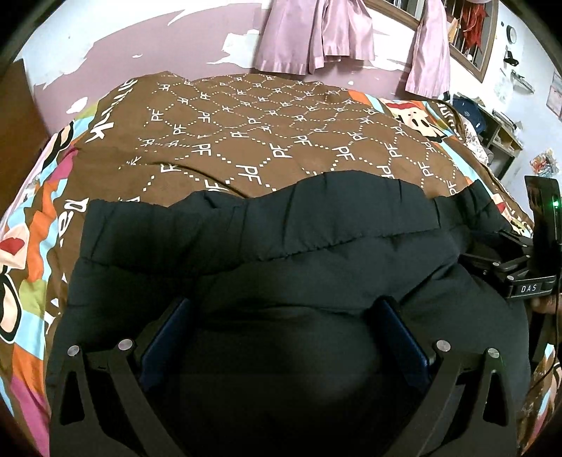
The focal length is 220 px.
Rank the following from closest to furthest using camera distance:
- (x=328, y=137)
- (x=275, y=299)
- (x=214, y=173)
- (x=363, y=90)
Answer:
1. (x=275, y=299)
2. (x=214, y=173)
3. (x=328, y=137)
4. (x=363, y=90)

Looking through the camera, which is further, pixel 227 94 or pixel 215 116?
pixel 227 94

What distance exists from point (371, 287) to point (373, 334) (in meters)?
0.03

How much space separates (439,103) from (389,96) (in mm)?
289

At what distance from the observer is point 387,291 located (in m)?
0.12

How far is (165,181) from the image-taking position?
8.25 inches

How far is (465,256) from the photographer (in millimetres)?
146

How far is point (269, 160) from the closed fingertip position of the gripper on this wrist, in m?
0.19

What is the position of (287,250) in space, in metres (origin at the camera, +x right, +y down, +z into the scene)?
(0.003, 0.008, 0.124)

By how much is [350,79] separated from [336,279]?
1.01 metres

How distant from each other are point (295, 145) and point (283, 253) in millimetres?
245

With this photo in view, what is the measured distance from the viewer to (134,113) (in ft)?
1.06

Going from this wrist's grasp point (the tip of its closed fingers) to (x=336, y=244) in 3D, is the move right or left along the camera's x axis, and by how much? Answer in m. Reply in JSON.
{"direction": "right", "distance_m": 0.033}

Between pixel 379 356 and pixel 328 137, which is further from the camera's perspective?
pixel 328 137

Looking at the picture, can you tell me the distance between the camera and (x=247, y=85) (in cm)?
53.3

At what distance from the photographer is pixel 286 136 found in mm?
337

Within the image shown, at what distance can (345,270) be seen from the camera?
0.12m

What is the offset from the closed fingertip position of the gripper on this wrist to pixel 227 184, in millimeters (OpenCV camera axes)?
(-59, -92, 91)

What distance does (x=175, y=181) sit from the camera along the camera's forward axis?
0.691 ft

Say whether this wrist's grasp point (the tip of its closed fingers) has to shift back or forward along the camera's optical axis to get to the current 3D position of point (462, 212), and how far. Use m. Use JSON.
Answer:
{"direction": "forward", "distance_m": 0.043}

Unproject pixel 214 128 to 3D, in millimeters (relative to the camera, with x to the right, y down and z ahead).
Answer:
(-132, -210, 364)

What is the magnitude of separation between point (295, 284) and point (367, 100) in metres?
0.76

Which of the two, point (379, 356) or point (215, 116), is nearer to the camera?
point (379, 356)

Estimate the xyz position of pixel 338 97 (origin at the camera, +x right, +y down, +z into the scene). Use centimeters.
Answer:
(15.5, -38.6, 49.5)

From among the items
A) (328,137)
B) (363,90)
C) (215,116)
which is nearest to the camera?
(328,137)

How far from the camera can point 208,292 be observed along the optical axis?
0.12 metres

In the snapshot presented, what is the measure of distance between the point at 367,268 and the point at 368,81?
3.484 ft
